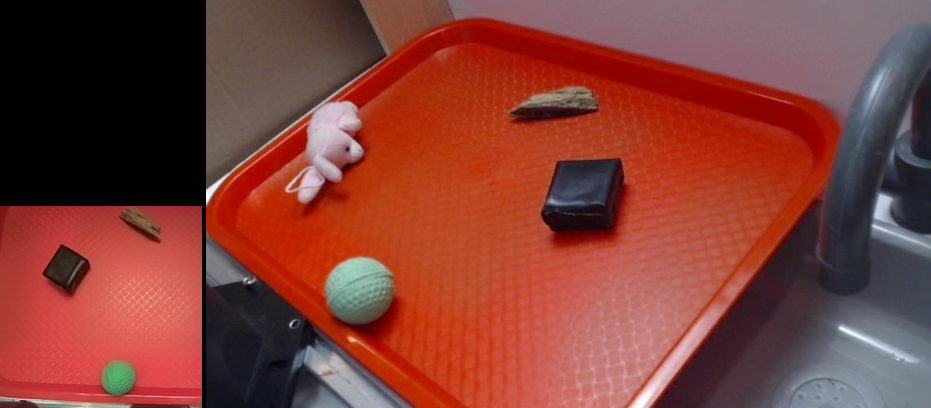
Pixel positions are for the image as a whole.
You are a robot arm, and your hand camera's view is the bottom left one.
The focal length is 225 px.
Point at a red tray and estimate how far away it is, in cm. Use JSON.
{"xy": [145, 298], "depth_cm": 30.1}
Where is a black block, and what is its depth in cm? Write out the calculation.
Location: (66, 268)
Opposite edges: (56, 284), (77, 253)
Span in the image = sqrt((77 - 56)^2 + (284 - 253)^2) = 37 px
Physical span ≈ 4.9 cm
Distance from the camera = focal length * physical span / span in the image = 225 * 4.9 / 37 = 29.8 cm
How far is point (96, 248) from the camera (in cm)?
30.8
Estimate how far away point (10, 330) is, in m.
0.30
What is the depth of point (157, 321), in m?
0.30
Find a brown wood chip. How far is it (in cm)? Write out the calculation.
Location: (139, 224)
Opposite edges: (123, 210), (159, 233)
Span in the image = sqrt((159 - 123)^2 + (233 - 210)^2) = 43 px
Physical span ≈ 6.0 cm
Distance from the camera = focal length * physical span / span in the image = 225 * 6.0 / 43 = 31.4 cm
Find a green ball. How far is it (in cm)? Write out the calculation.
Location: (118, 377)
Opposite edges: (101, 378), (135, 378)
Span in the image = 135 - 101 = 34 px
Physical span ≈ 4.0 cm
Distance from the camera = focal length * physical span / span in the image = 225 * 4.0 / 34 = 26.5 cm
